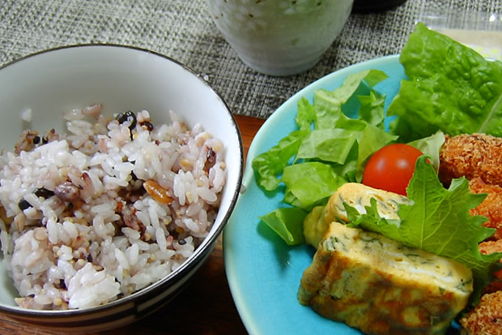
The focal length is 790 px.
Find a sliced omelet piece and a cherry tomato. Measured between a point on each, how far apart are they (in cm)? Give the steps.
Sliced omelet piece: at (385, 288), depth ≈ 27.5 cm
Cherry tomato: at (391, 167), depth ≈ 31.4 cm
Gap across the image ≈ 4.3 cm
Depth gap = 31.4 - 27.5 = 3.9 cm
Distance = sqrt(gap across the image^2 + depth gap^2) = sqrt(4.3^2 + 3.9^2) = 5.8 cm
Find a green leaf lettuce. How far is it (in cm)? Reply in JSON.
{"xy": [486, 101], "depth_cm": 34.1}
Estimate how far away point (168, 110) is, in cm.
32.7
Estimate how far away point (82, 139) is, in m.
0.317
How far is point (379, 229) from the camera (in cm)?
28.1
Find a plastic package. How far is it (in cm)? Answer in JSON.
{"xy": [486, 33], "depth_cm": 39.8}
